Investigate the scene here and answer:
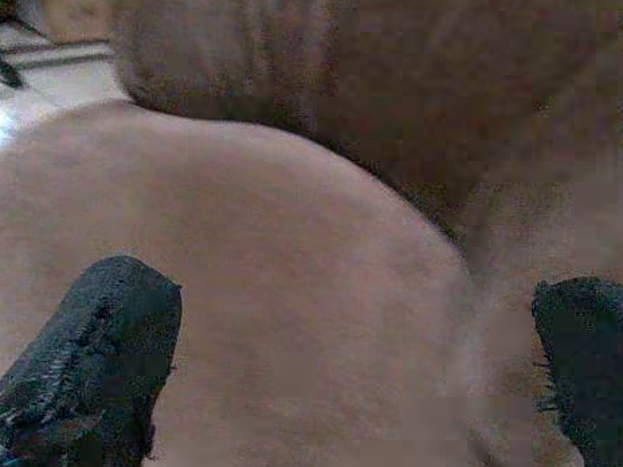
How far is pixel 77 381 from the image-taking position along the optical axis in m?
0.065

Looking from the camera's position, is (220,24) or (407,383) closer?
(407,383)

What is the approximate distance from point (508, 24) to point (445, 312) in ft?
1.048

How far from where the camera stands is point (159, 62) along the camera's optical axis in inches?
30.05

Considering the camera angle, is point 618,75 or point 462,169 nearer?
point 618,75

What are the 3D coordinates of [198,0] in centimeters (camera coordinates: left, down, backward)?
(15.2, -31.3, -73.8)

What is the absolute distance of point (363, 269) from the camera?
555mm

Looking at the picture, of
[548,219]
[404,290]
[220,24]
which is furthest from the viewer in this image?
[220,24]

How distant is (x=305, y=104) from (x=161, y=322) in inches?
28.72

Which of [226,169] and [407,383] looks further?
[226,169]

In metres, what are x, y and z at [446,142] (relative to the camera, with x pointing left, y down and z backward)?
(-0.158, -0.106, -0.640)

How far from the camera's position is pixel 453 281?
58.3 centimetres

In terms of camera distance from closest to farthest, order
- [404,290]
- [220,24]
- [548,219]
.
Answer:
[548,219] < [404,290] < [220,24]

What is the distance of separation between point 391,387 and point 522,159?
0.858ft

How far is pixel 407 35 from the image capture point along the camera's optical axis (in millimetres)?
675

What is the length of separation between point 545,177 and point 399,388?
8.72 inches

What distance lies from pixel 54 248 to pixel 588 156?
18.53 inches

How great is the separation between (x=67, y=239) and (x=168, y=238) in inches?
3.64

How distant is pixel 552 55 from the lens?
21.54 inches

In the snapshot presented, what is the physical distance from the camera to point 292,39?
0.761 m

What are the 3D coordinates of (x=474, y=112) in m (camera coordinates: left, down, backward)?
(-0.182, -0.135, -0.608)

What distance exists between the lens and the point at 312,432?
15.72 inches

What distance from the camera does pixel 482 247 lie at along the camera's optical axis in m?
0.551
